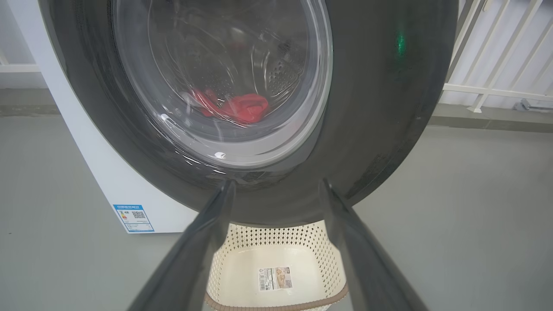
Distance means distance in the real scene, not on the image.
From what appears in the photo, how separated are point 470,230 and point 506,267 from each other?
0.411 feet

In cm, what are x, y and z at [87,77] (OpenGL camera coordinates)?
(-27.7, 11.0, -30.0)

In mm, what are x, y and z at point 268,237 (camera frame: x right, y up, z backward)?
(-18, -230, -561)

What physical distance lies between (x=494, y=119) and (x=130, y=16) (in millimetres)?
1843

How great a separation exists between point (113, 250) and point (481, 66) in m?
2.003

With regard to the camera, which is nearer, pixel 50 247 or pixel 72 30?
pixel 72 30

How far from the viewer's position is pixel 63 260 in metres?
0.506

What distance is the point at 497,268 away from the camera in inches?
21.35

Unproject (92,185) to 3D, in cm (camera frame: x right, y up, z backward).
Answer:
(-63.5, -12.0, -71.2)

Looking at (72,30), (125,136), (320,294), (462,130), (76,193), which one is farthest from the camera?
(462,130)

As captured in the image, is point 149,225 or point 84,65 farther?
point 149,225

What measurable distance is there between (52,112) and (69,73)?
3.846 feet

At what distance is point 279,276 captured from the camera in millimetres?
506

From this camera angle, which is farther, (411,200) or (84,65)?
(411,200)

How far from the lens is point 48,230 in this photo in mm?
571

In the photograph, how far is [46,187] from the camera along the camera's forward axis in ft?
2.287

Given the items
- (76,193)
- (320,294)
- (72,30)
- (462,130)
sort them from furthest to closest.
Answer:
1. (462,130)
2. (76,193)
3. (320,294)
4. (72,30)

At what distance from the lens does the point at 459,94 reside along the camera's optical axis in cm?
138.7

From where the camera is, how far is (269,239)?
22.16 inches

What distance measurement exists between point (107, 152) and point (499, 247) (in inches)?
41.59

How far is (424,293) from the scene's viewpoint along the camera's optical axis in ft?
1.605

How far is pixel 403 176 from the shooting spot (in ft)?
2.764

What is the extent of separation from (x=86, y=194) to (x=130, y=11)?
0.670 metres
